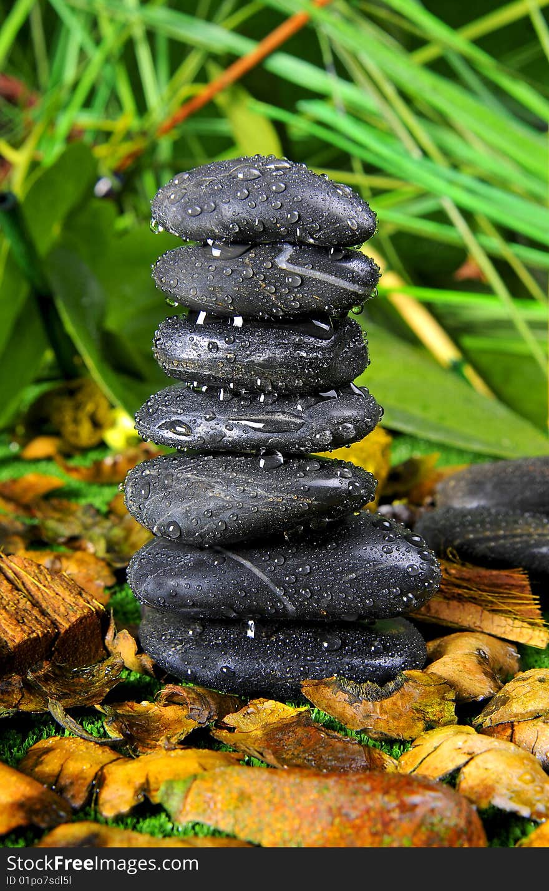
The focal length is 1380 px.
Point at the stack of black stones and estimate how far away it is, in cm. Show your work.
Pixel: (254, 440)
Endpoints: (249, 159), (281, 694)
Size in the image = sqrt((281 - 249)^2 + (694 - 159)^2) = 536 px
Actual size ≈ 12.4 cm
Depth = focal length * actual size / size in the image = 1380 * 12.4 / 536 = 31.9 cm
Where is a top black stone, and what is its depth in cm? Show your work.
Pixel: (262, 205)
Endpoints: (153, 197), (374, 214)
Size in the image = sqrt((374 - 153)^2 + (214 - 197)^2) = 222 px
Actual size ≈ 5.0 cm
Depth = focal length * actual size / size in the image = 1380 * 5.0 / 222 = 31.1 cm
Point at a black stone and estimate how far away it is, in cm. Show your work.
Pixel: (293, 575)
Endpoints: (130, 583), (438, 567)
Size in the image = sqrt((438 - 130)^2 + (583 - 567)^2) = 308 px
Actual size ≈ 7.2 cm
Depth = focal length * actual size / size in the image = 1380 * 7.2 / 308 = 32.3 cm
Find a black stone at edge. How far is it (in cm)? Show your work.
Pixel: (278, 652)
Endpoints: (141, 644), (425, 655)
Size in the image = sqrt((425 - 141)^2 + (655 - 644)^2) = 284 px
Actual size ≈ 6.7 cm
Depth = focal length * actual size / size in the image = 1380 * 6.7 / 284 = 32.6 cm
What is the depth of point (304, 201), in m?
0.31
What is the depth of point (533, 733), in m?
0.29
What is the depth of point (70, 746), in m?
0.29
